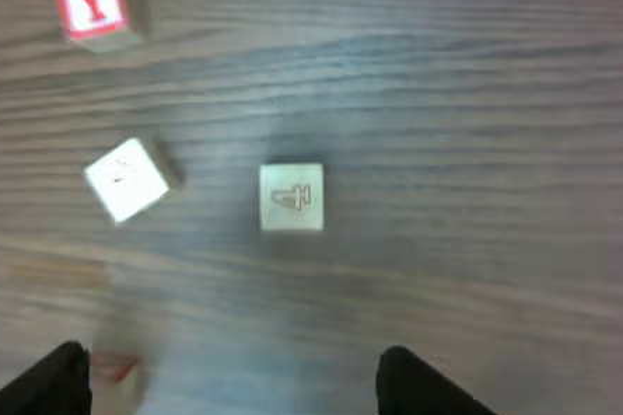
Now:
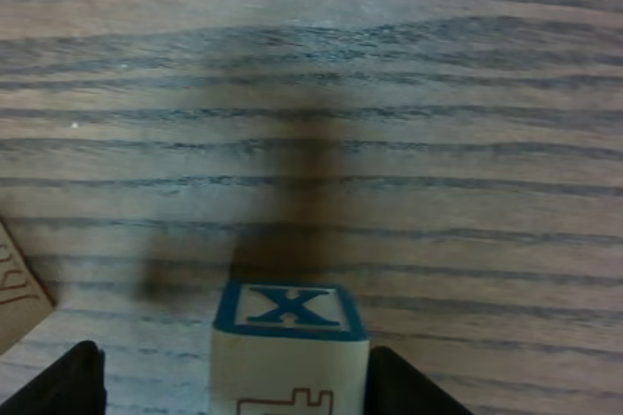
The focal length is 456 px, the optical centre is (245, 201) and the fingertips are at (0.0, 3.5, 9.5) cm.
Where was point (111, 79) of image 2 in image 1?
[206, 74]
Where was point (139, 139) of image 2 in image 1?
[221, 100]
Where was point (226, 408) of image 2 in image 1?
[266, 195]
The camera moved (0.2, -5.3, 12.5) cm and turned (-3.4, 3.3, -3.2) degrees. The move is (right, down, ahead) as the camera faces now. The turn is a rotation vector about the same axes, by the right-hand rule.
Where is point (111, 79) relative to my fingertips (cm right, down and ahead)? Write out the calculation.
Same point in image 1: (206, 74)
Lens distortion: small
Corrected for the turn = (206, 74) rotated by (3.4, -3.3, 3.2) degrees = (187, 41)
Shift in x = 187 - 111 = 76 px
Pixels from centre = 187 - 245 = -58 px
Depth = (focal length * move right - pixels from centre * move ahead) / shift = (456 * 0.2 - (-58) * 12.5) / 76 = (91.2 - (-725)) / 76 = 816.2 / 76 = 10.7 cm
Right of the camera = (x - centre x) * depth / focal length = (111 - 245) * 10.7 / 456 = -3.1 cm
Down from the camera = (y - centre y) * depth / focal length = (79 - 201) * 10.7 / 456 = -2.9 cm
Offset = (right, down, depth) - fingertips = (-3.1, -2.9, 10.7) - (0.0, 3.5, 9.5) = (-3.1, -6.4, 1.2) cm
Is that point where the fingertips would close? no
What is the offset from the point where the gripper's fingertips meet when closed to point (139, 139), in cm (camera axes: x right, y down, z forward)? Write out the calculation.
Same point in image 1: (221, 100)
Lens distortion: small
Corrected for the turn = (221, 100) rotated by (3.4, -3.3, 3.2) degrees = (201, 69)
Shift in y = 69 - 139 = -70 px
Pixels from centre = 69 - 201 = -132 px
Depth = (focal length * move down - pixels from centre * move ahead) / shift = (456 * (-5.3) - (-132) * 12.5) / (-70) = (-2416.8 - (-1650)) / (-70) = -766.8 / (-70) = 11.0 cm
Right of the camera = (x - centre x) * depth / focal length = (139 - 245) * 11.0 / 456 = -2.6 cm
Down from the camera = (y - centre y) * depth / focal length = (139 - 201) * 11.0 / 456 = -1.5 cm
Offset = (right, down, depth) - fingertips = (-2.6, -1.5, 11.0) - (0.0, 3.5, 9.5) = (-2.6, -5.0, 1.5) cm
Is that point where the fingertips would close? no
